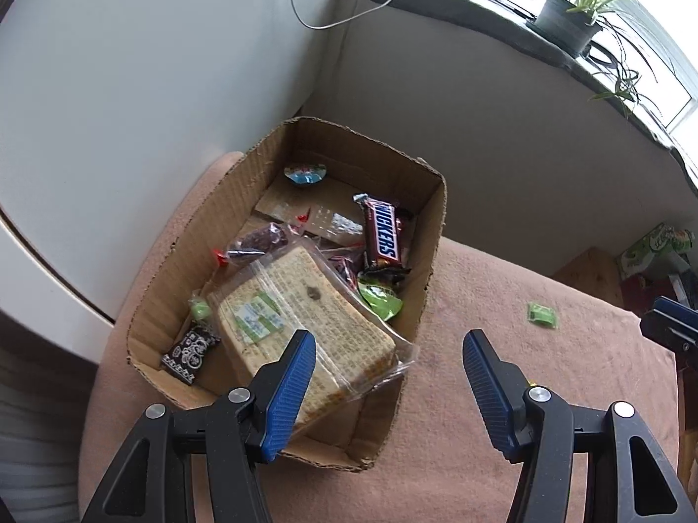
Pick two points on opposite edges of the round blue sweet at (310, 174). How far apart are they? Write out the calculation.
Real size: about 3.9 cm
Edge pixels: (285, 176), (326, 174)
Size in the image = sqrt((326 - 285)^2 + (176 - 174)^2) = 41 px
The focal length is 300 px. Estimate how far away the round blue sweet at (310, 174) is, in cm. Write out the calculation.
Distance from the camera = focal length * real size / size in the image = 300 * 3.9 / 41 = 28.5 cm
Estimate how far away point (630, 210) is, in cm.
71.4
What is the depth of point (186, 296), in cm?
19.2
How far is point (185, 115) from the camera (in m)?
0.21
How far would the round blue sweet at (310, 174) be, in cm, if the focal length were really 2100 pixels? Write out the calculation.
Distance from the camera = focal length * real size / size in the image = 2100 * 3.9 / 41 = 199.8 cm
